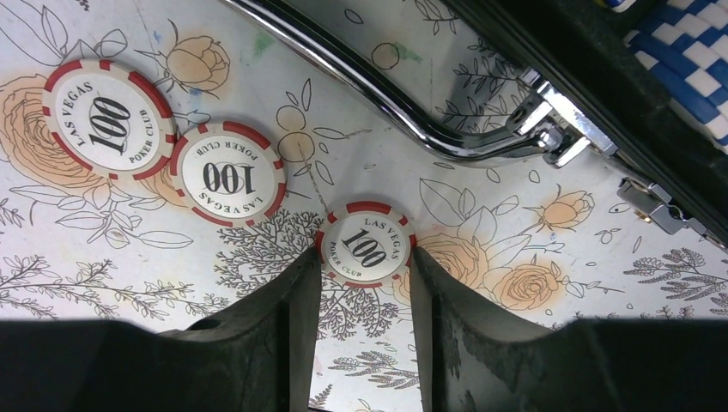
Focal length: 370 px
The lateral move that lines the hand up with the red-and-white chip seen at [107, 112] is 8.2 centimetres left.
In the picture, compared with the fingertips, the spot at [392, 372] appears lower.
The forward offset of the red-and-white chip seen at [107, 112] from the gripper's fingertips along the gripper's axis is 1.8 centimetres.
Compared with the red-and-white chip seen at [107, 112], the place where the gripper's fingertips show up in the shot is lower.
